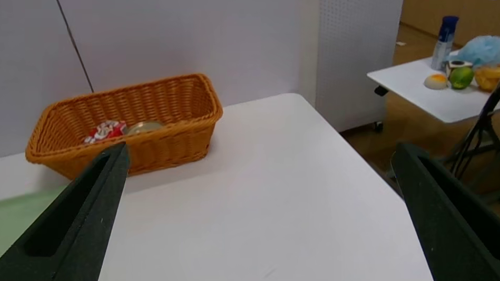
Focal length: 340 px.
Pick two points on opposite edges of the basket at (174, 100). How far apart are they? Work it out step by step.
True span ≈ 28.8 cm
Opposite edges: (26, 151), (221, 112)
Apparent span = sqrt((221 - 26)^2 + (151 - 112)^2) = 199 px
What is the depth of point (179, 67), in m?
0.65
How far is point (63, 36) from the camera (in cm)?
56.5
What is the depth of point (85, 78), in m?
0.62
